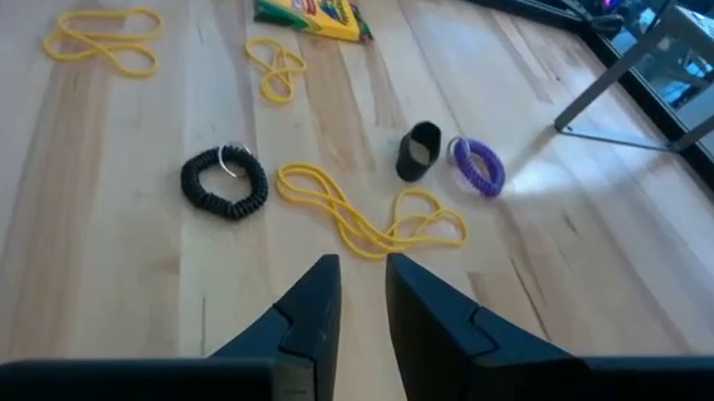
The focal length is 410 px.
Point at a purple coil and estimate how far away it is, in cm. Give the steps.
Position in the image: (469, 147)
Edge pixels: (456, 142), (502, 189)
Size in the image = √((502 − 456)² + (189 − 142)²) = 66 px
Actual size ≈ 5.2 cm
Depth = focal length × actual size / size in the image = 410 × 5.2 / 66 = 32.3 cm
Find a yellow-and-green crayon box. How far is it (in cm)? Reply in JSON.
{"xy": [304, 8], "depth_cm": 37.8}
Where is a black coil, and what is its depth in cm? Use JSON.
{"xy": [204, 199], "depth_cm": 22.7}
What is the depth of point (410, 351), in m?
0.085
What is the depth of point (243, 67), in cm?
31.5
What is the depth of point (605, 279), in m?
0.317
